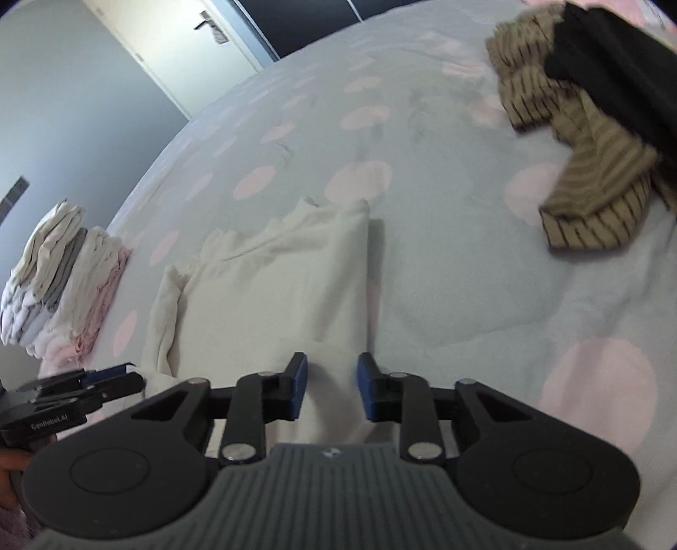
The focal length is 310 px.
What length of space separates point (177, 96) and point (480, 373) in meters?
3.054

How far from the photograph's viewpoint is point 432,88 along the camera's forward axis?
0.348 m

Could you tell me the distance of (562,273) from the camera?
5.96 inches

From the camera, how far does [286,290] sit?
0.258 metres

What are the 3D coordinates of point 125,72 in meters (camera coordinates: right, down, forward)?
(-1.709, -1.761, 1.726)

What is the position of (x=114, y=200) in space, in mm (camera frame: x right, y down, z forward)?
(-1491, -580, 1716)

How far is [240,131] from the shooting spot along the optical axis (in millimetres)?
634

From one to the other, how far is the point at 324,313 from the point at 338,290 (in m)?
0.018

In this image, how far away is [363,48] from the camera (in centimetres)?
64.9

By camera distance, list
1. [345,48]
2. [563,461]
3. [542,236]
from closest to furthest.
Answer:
[563,461]
[542,236]
[345,48]

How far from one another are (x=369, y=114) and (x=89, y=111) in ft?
7.649

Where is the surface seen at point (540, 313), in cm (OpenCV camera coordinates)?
(11.5, 1.5, 14.8)

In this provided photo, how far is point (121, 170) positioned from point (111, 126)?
0.381 meters

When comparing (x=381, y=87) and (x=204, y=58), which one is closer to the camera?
(x=381, y=87)

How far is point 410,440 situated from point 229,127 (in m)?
0.850

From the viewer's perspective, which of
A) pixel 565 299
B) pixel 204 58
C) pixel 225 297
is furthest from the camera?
pixel 204 58

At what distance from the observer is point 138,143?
1901 millimetres

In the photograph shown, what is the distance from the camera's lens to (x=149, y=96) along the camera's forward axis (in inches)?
77.95

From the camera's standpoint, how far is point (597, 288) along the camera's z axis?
134 millimetres

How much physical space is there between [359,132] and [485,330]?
0.298 meters

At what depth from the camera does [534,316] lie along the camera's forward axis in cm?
15.0

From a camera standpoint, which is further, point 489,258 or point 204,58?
point 204,58

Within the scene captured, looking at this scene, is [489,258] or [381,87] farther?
[381,87]
